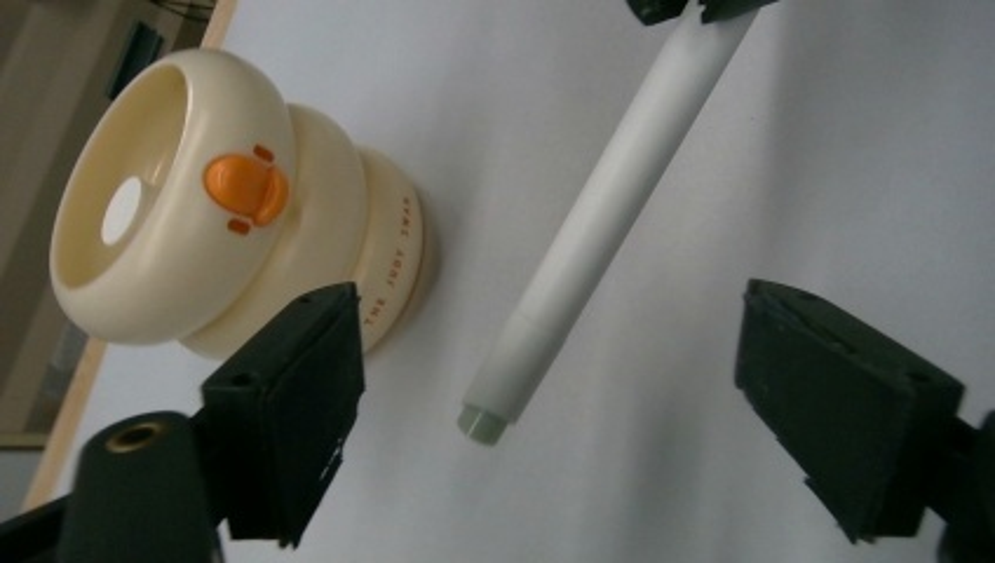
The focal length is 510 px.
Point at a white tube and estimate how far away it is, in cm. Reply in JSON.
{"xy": [700, 48], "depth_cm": 9.3}
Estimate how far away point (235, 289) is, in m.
0.153
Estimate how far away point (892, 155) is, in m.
0.138
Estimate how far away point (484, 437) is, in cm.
10.7
